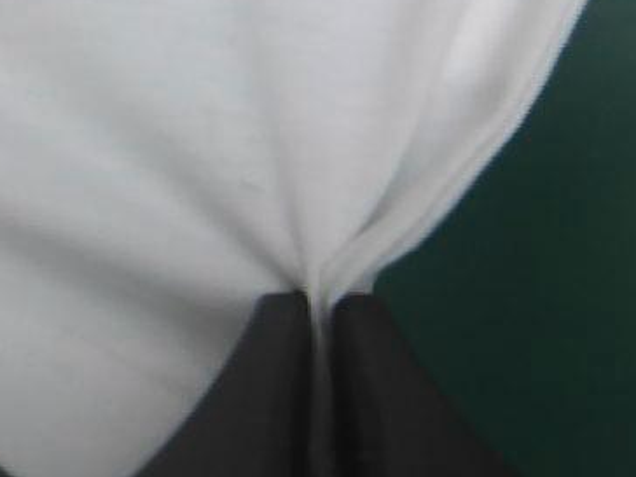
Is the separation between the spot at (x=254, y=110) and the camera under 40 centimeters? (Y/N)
Y.
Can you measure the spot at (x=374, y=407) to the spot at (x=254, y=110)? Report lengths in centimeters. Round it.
11 centimeters.
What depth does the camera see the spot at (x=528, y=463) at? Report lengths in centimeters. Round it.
21 centimeters.
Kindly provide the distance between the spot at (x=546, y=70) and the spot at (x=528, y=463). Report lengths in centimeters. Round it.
9 centimeters.
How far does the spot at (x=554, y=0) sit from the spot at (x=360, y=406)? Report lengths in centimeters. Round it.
12 centimeters.
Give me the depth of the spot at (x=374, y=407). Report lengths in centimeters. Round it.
9 centimeters.
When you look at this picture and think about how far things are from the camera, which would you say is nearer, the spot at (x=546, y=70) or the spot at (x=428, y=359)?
The spot at (x=546, y=70).
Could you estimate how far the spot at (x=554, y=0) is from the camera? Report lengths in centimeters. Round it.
18 centimeters.
